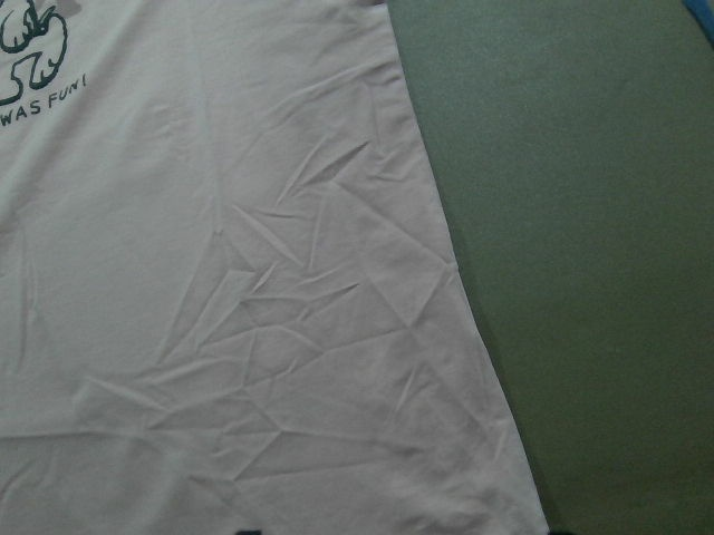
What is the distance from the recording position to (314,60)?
0.288 metres

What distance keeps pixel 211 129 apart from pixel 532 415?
224 millimetres

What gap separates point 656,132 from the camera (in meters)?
0.236

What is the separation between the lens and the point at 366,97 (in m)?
0.275

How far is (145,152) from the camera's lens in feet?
0.985

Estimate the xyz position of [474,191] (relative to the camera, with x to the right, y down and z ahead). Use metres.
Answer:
(0.056, -0.036, 0.249)

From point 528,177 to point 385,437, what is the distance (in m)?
0.138

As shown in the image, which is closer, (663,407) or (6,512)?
(663,407)

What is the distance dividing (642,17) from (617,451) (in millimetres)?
204

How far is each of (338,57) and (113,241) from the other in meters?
0.163

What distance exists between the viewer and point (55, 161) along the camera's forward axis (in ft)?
1.031

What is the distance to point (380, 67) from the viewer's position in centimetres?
27.7

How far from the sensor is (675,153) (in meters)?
0.232

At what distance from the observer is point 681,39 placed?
0.243m

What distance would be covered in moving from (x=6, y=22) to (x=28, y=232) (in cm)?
16.4

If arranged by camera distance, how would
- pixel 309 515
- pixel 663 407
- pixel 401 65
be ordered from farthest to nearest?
pixel 401 65 → pixel 309 515 → pixel 663 407

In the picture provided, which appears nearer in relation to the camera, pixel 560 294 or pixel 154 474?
pixel 560 294

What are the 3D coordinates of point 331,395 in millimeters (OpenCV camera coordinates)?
(-12, 61, 241)

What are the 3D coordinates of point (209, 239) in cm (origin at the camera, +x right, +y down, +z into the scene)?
(-8.0, -1.4, 27.7)

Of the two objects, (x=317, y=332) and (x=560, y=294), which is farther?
(x=317, y=332)

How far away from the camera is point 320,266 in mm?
258

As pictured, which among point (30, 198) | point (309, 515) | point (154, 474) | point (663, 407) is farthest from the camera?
point (30, 198)

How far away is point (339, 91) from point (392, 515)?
0.211 m
